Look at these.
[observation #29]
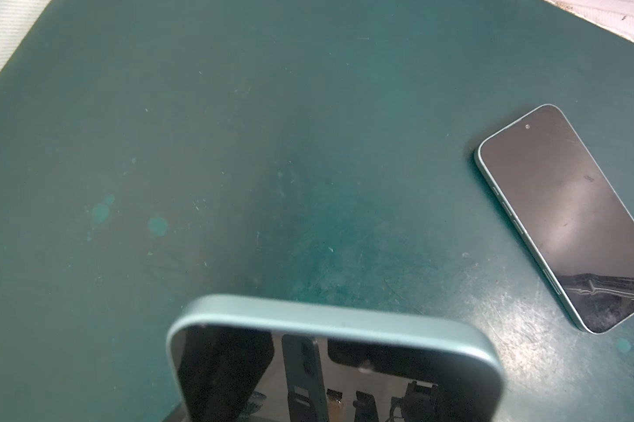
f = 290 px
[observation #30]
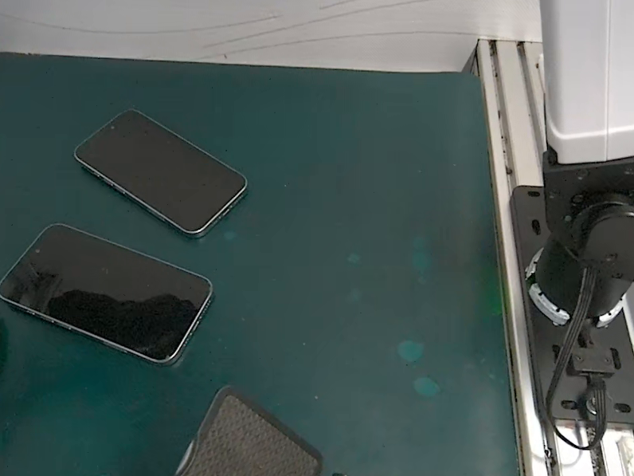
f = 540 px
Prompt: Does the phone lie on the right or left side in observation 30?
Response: left

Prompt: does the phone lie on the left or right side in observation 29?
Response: right

